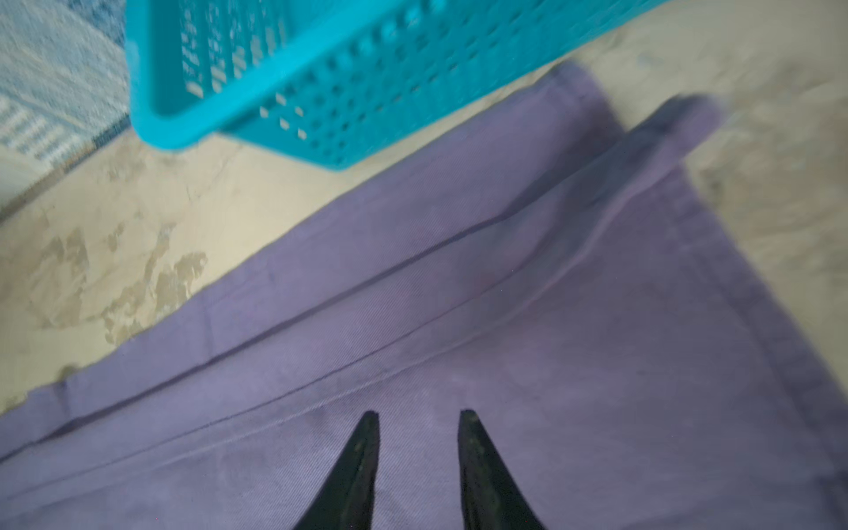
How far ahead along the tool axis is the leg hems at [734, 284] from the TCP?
Looks like 0.05 m.
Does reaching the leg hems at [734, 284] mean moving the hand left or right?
Right, judging by the image.
